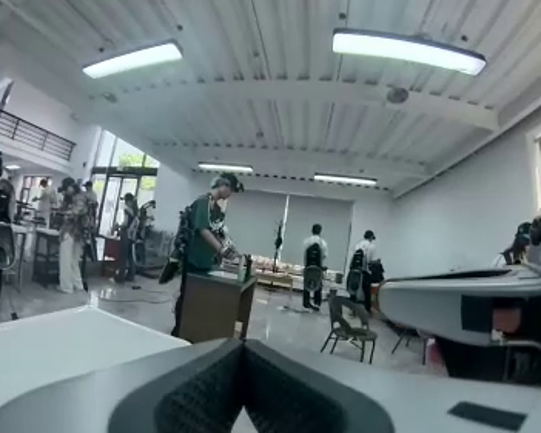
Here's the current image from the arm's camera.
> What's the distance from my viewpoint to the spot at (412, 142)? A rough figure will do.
131 in
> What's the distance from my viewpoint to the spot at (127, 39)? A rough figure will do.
71 in
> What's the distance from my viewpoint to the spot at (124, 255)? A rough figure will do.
141 in
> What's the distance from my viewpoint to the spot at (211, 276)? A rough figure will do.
72 in
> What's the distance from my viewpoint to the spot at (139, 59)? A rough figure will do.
67 in
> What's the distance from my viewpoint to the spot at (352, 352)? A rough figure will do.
96 in
